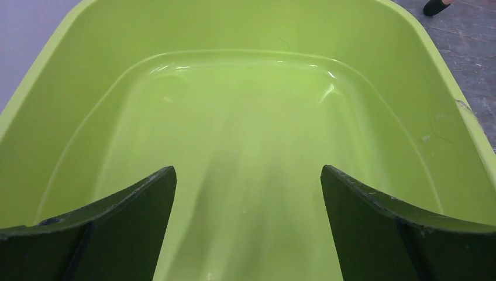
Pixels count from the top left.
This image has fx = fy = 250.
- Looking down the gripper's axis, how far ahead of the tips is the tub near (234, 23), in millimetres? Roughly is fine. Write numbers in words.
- one hundred fifty-eight millimetres
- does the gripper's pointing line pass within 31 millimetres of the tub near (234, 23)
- yep
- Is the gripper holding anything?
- No, there is nothing between its fingers.
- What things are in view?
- A green tub, two black gripper fingers, and a small dark object at the top right.
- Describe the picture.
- Two black gripper fingers reach over an empty lime-green plastic tub sitting on a greyish surface.
